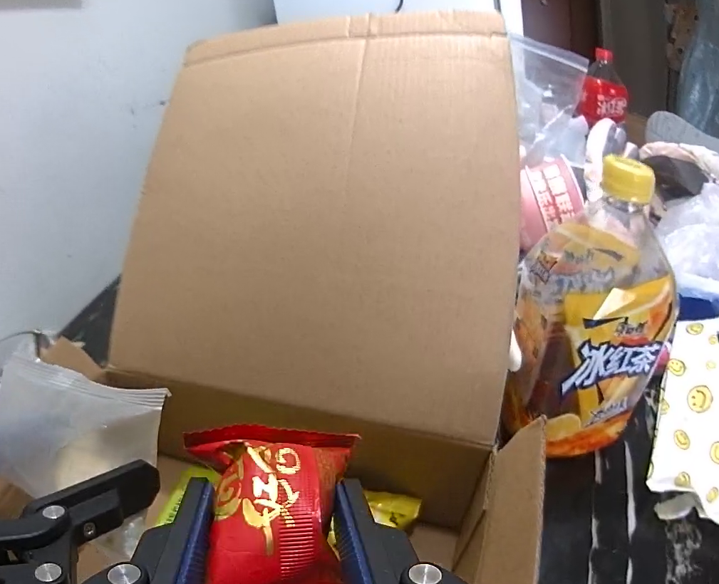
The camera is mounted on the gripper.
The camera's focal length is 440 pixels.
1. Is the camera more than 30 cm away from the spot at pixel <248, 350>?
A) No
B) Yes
A)
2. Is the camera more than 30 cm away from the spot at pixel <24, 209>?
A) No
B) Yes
B)
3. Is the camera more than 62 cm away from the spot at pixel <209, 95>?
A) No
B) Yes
A)
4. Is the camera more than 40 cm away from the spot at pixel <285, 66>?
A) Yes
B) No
B)
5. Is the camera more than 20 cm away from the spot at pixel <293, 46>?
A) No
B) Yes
B)
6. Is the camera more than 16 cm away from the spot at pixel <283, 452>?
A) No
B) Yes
A)
